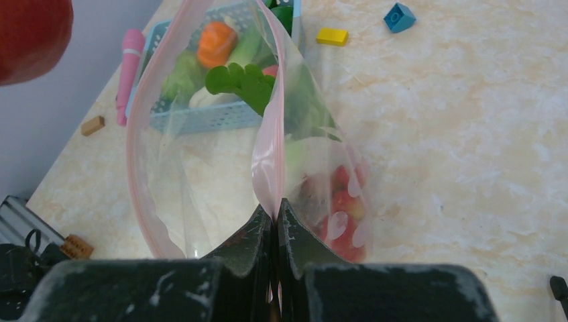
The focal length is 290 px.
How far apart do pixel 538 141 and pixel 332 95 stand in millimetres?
274

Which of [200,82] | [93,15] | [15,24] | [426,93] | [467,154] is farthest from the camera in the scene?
[93,15]

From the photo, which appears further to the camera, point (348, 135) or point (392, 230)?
point (348, 135)

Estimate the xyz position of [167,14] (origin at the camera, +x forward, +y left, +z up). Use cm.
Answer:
(69.6, 28.2, 35.4)

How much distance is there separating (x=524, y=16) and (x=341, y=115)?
0.968 ft

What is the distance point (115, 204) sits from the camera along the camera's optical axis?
0.529 metres

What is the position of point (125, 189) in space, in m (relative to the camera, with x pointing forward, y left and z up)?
(0.534, 0.293, -0.053)

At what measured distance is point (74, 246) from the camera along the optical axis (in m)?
0.509

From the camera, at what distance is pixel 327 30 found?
0.505 metres

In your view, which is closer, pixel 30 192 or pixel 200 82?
pixel 200 82

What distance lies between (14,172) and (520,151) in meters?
0.921

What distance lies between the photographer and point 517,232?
32.5cm

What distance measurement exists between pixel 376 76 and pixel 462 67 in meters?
0.119

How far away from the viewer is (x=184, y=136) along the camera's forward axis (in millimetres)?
536

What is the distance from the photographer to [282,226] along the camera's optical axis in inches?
4.10

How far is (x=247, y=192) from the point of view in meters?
0.452

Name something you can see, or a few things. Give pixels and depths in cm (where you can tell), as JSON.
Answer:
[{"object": "orange fruit", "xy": [216, 40], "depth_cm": 46.9}, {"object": "pink zipper strip", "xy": [271, 134]}]

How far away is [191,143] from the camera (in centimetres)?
52.5
